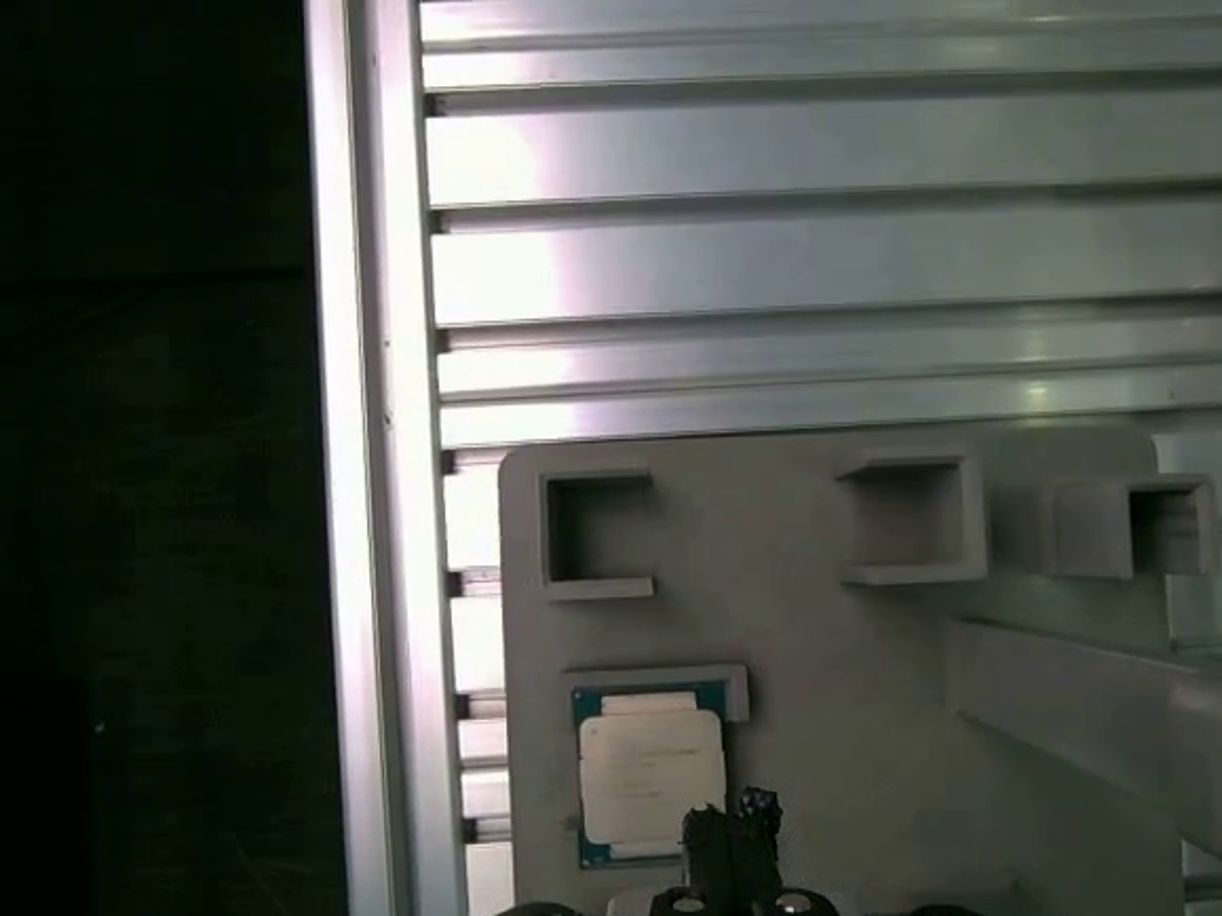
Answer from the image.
To grasp the grey plastic block near (1119, 526), the gripper must open about 1 inch.
The depth of the grey plastic block near (1119, 526) is 9 inches.
